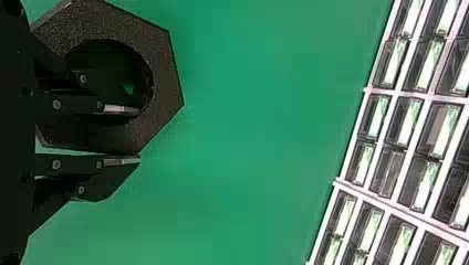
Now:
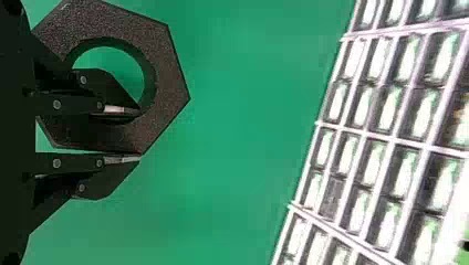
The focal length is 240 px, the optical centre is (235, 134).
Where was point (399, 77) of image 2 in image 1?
out of view
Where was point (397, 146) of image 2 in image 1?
out of view
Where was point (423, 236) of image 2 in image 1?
out of view
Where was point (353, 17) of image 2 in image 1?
out of view
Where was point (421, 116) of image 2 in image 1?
out of view
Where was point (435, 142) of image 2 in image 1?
out of view
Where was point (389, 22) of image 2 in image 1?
out of view
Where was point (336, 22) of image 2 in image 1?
out of view
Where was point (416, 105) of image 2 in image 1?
out of view
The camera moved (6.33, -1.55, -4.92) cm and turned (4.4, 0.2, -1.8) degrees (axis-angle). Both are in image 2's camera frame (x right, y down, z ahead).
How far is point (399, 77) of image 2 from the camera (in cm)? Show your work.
In image 1: out of view, so can't triangulate
Depth ≈ 34.9 cm
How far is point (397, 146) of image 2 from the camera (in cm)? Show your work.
In image 1: out of view, so can't triangulate
Depth ≈ 34.0 cm
